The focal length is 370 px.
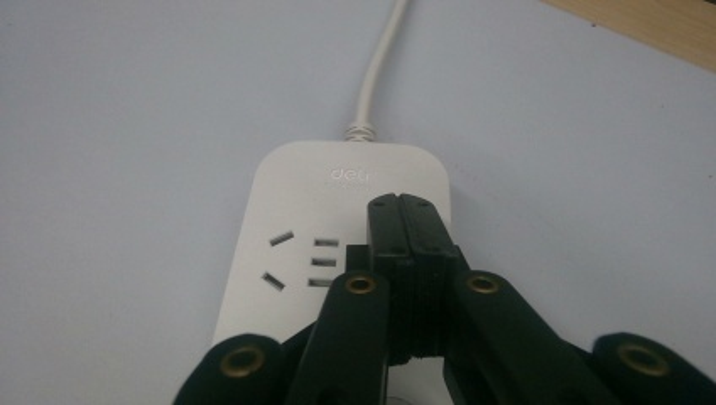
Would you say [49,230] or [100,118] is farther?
[100,118]

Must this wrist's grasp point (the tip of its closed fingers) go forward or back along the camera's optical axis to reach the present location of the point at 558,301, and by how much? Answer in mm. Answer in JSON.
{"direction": "forward", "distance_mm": 23}

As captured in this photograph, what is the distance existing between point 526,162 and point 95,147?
0.202 metres

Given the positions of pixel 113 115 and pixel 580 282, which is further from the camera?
pixel 113 115

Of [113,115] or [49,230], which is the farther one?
[113,115]

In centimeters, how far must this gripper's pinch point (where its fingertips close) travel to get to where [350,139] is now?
4.9

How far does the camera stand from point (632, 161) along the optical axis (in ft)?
0.540

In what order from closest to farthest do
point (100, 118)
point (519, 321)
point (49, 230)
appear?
1. point (519, 321)
2. point (49, 230)
3. point (100, 118)

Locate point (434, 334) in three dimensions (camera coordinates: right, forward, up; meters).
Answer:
(0.016, 0.077, -0.028)

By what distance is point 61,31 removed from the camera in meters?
0.218

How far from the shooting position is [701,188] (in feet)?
0.516

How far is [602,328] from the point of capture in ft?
0.428

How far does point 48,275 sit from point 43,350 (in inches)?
1.15

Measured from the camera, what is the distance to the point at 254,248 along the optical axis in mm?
114

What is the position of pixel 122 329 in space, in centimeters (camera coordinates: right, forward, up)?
(-8.6, 13.4, -4.7)

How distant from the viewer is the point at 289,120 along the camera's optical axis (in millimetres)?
180

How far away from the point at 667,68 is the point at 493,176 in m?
0.123

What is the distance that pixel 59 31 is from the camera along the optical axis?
21.8cm

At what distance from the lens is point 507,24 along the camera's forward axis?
0.693 ft

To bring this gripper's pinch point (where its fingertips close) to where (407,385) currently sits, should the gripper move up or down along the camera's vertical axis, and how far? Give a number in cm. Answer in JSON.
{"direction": "down", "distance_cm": 3.3}

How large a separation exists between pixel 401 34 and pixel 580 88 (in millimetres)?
99

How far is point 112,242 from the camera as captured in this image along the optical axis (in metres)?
0.151

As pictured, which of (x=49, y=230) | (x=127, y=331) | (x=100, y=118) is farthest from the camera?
(x=100, y=118)

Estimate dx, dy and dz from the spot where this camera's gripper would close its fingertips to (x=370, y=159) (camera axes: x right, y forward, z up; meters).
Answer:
(-0.004, 0.016, 0.022)

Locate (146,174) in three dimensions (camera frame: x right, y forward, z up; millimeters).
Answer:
(-96, 167, 13)

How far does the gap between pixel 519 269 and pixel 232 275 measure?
0.105 metres

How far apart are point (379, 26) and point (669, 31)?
18.4cm
